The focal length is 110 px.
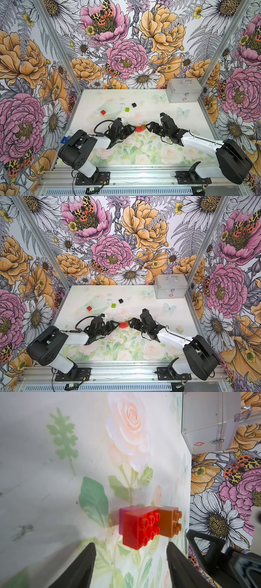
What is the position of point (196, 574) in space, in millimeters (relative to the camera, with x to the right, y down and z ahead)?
(40, 47, 67)

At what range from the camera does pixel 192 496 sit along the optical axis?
0.663 m

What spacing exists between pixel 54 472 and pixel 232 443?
2.681 feet

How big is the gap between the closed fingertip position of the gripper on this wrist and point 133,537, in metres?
0.013

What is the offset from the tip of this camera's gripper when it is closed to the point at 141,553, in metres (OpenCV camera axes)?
(0.016, 0.052, 0.092)

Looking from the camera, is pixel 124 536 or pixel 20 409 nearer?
pixel 20 409

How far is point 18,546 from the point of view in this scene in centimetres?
6.9

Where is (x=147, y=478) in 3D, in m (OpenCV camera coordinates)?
(0.030, -0.020, 0.199)

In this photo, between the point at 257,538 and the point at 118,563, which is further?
the point at 257,538

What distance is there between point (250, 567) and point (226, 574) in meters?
0.087

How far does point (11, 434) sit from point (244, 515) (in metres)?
0.788

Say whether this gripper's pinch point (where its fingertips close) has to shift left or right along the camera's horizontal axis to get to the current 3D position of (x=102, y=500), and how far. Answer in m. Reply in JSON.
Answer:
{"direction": "left", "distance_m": 0.032}

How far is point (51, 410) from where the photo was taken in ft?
0.262

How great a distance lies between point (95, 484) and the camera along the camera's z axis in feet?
0.367

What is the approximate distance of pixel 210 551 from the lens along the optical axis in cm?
20.0

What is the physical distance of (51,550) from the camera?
0.083 m

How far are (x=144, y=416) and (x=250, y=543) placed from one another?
71.0 centimetres

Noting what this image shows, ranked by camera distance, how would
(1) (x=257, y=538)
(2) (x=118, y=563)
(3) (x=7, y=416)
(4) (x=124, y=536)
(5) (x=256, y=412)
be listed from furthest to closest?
(5) (x=256, y=412)
(1) (x=257, y=538)
(2) (x=118, y=563)
(4) (x=124, y=536)
(3) (x=7, y=416)

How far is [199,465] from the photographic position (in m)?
0.660

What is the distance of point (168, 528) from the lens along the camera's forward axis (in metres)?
0.138

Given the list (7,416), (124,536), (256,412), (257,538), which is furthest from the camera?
(256,412)

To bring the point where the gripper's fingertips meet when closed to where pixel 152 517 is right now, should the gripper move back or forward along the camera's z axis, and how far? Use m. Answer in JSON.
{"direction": "forward", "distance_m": 0.025}

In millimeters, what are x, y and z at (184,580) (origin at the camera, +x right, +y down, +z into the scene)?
(34, 54, 71)

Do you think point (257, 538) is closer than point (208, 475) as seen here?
Yes

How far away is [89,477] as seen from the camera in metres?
0.107

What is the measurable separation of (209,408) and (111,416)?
0.412 metres

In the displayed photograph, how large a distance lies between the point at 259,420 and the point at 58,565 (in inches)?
35.36
